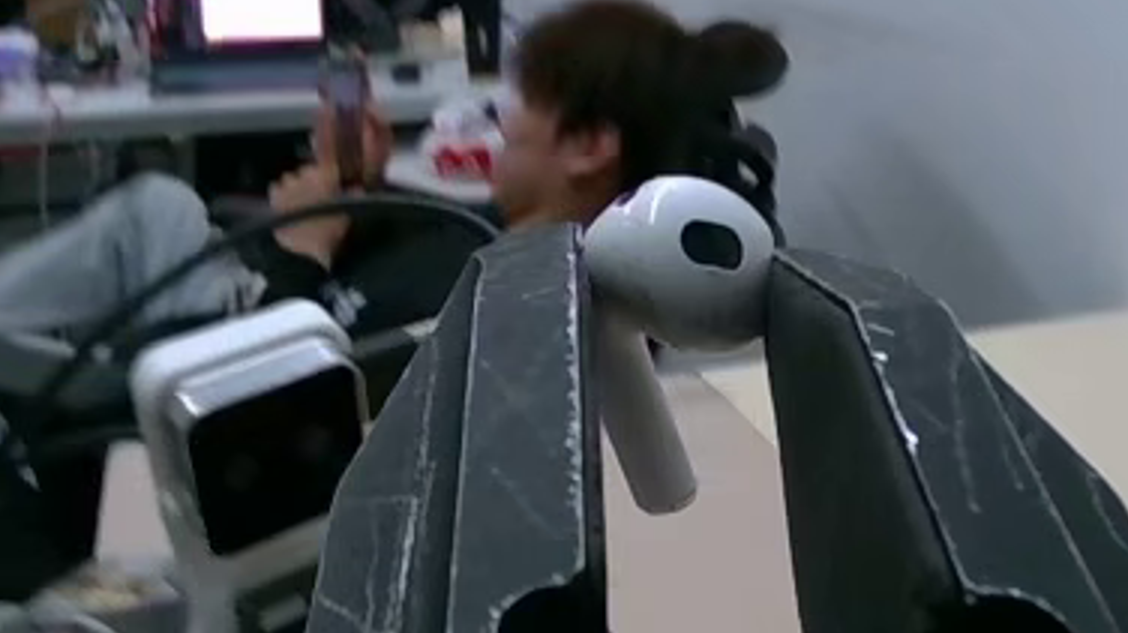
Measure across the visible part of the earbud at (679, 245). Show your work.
True size ≈ 1.5 cm
Opposite edges: (679, 178), (679, 346)
Size in pixels = 346 − 178 = 168 px
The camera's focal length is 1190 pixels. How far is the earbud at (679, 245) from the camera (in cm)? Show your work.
Depth = focal length × true size / size in pixels = 1190 × 1.5 / 168 = 10.6 cm
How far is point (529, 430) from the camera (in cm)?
6.8
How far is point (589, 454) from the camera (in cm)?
6.6
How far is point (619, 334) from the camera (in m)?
0.11
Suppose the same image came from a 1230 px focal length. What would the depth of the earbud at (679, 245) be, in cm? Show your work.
Depth = focal length × true size / size in pixels = 1230 × 1.5 / 168 = 11.0 cm
